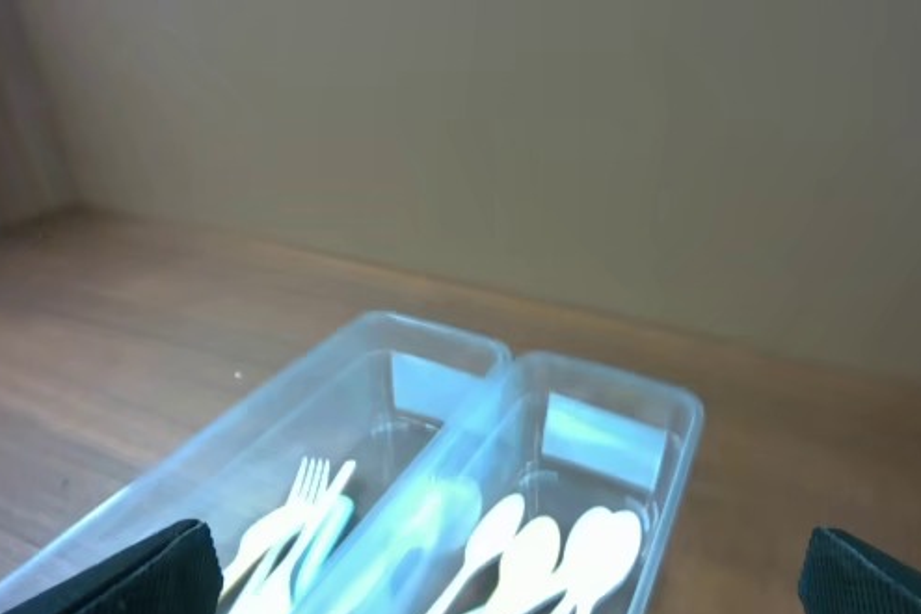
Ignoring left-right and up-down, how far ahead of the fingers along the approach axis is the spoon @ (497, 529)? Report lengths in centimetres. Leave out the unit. 24.0
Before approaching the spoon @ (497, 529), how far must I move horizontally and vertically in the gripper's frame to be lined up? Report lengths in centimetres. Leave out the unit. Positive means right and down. (-1.0, 21.5)
